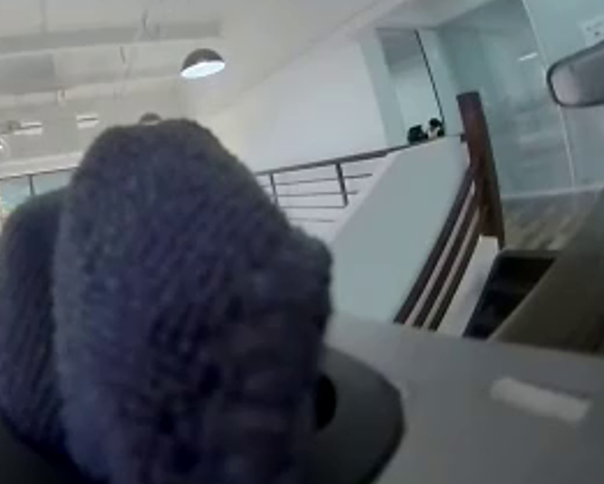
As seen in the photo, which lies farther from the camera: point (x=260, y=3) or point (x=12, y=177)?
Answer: point (x=12, y=177)
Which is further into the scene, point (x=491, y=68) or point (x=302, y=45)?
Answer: point (x=491, y=68)
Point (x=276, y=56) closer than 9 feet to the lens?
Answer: No
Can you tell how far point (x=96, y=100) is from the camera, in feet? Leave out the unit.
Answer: 16.6
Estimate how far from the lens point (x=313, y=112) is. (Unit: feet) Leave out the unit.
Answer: 12.4
